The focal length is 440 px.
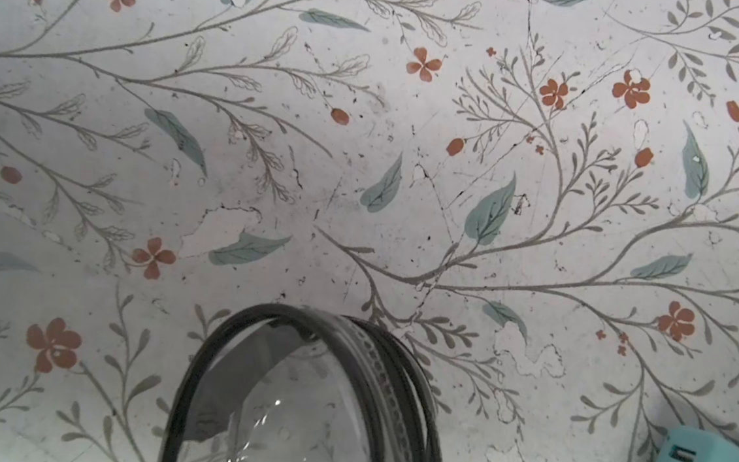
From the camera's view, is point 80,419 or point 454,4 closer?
point 80,419

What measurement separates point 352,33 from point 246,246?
9.5 cm

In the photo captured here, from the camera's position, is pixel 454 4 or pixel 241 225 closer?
pixel 241 225

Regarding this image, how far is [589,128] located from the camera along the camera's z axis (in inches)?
7.35

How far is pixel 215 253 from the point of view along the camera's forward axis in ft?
0.564

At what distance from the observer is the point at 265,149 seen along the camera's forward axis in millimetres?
181

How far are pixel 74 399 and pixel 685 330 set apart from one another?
0.777ft

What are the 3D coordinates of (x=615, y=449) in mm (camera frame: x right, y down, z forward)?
(96, 80, 160)

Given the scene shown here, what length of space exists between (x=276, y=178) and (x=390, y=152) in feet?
0.152

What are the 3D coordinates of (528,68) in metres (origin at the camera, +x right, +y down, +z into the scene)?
(0.068, -0.064, 0.192)

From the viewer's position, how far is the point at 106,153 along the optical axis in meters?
0.179

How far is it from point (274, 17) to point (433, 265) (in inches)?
4.58

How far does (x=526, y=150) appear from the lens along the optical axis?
18.4 cm

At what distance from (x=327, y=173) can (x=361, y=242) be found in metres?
0.029

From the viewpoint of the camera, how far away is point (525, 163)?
0.600 feet

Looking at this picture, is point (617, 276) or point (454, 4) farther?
point (454, 4)

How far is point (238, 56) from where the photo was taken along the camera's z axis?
189mm

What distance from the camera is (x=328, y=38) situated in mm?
192

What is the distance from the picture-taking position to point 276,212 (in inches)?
6.92

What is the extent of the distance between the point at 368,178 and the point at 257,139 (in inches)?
1.83

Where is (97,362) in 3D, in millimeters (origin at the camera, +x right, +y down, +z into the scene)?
(-99, 46, 162)
